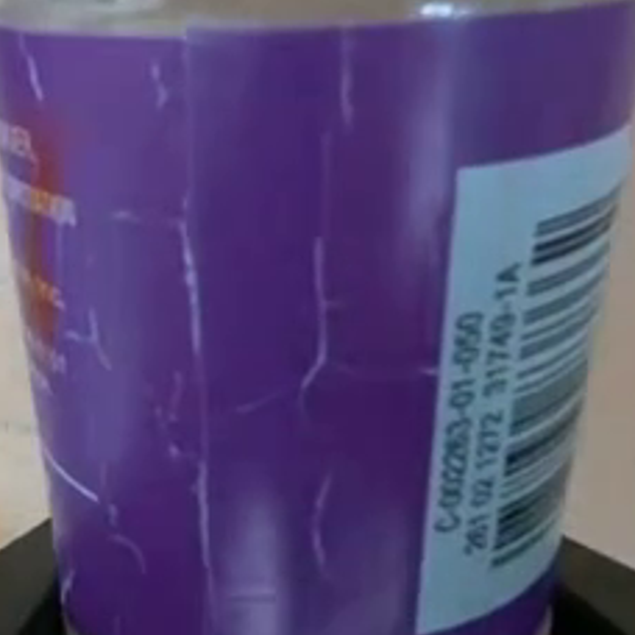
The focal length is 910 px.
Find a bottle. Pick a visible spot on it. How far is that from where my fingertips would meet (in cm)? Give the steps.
Where the fingertips would meet: at (277, 543), depth ≈ 10.9 cm
Bottle: at (313, 62), depth ≈ 4.4 cm
Forward = object depth - fingertip depth = 4.4 - 10.9 = -6.5 cm
Right of the fingertips ≈ -0.4 cm
Down from the fingertips ≈ -3.5 cm
Distance = √(forward² + right² + down²) = √((-6.5)² + (-0.4)² + (-3.5)²) = 7.4 cm
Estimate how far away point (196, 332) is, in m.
0.05
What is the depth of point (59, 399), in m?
0.06
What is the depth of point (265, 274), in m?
0.05
